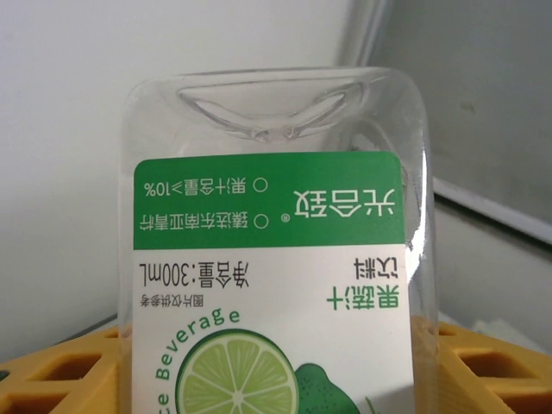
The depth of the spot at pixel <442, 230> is 0.75 meters.
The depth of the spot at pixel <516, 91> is 0.59 meters.
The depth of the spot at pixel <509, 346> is 0.07 meters.
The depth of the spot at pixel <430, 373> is 0.07 meters.
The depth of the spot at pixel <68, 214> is 0.43 meters.
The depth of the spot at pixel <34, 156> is 0.37 meters.
